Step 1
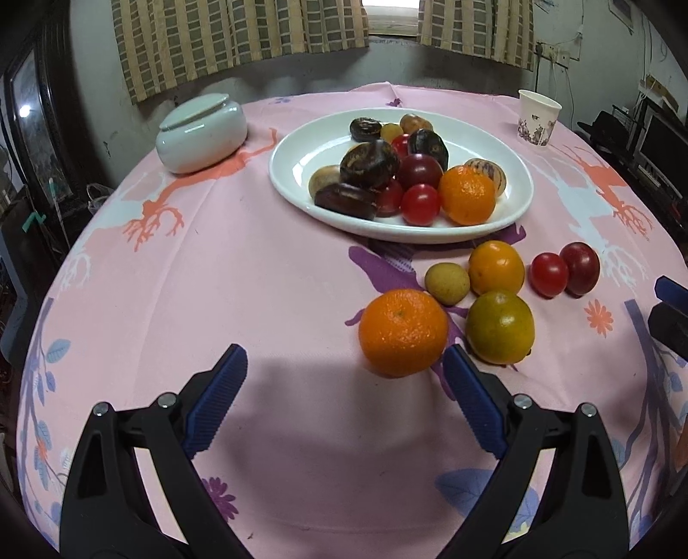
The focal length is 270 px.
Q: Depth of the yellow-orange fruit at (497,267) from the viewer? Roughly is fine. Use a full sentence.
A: Seen from the camera, the yellow-orange fruit at (497,267) lies at a depth of 14 centimetres.
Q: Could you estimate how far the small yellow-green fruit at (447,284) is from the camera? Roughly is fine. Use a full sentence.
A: The camera is separated from the small yellow-green fruit at (447,284) by 14 centimetres.
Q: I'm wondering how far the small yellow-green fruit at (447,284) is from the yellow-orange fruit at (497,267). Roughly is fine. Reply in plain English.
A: Straight-line distance, the yellow-orange fruit at (497,267) to the small yellow-green fruit at (447,284): 3 centimetres.
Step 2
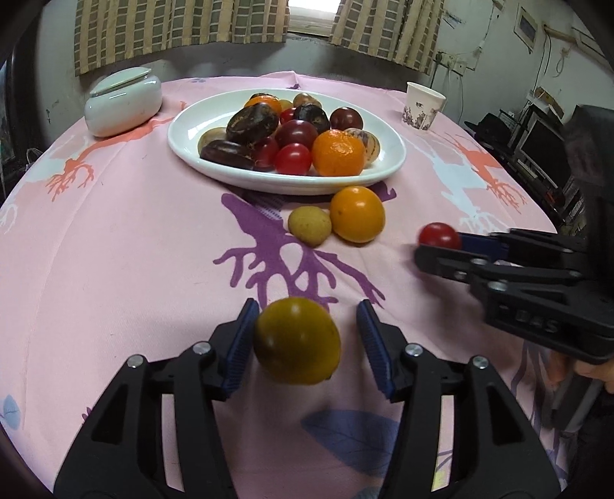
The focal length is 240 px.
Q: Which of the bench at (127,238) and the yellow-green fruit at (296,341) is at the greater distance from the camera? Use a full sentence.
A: Comparing the yellow-green fruit at (296,341) and the bench at (127,238), the more distant object is the bench.
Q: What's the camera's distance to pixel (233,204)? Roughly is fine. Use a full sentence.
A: Pixel (233,204) lies at roughly 16 centimetres from the camera.
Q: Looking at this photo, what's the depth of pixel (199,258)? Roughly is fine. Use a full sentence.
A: From the lens, pixel (199,258) is about 14 centimetres away.
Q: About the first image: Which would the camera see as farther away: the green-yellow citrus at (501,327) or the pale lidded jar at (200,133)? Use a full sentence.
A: Out of the green-yellow citrus at (501,327) and the pale lidded jar at (200,133), the one further from the camera is the pale lidded jar.
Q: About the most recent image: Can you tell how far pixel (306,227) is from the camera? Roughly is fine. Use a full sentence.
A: Pixel (306,227) lies at roughly 14 centimetres from the camera.
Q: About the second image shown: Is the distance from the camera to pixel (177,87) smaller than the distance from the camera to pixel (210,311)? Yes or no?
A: no
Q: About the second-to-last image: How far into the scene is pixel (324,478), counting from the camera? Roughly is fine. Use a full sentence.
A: The range from the camera to pixel (324,478) is 10 centimetres.
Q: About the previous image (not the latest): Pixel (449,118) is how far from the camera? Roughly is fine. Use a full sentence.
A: The camera is separated from pixel (449,118) by 28 centimetres.
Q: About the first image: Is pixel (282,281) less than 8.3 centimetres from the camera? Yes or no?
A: no
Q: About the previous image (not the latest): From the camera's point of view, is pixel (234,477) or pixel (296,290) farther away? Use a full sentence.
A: Of pixel (296,290) and pixel (234,477), the one farther from the camera is pixel (296,290).
